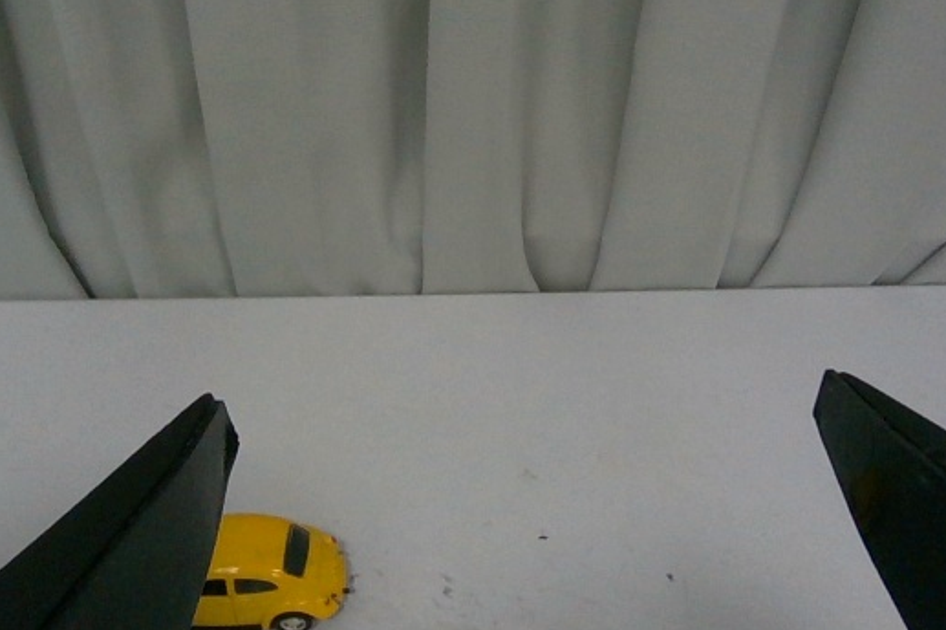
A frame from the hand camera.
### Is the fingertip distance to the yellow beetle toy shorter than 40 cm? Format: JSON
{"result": true}

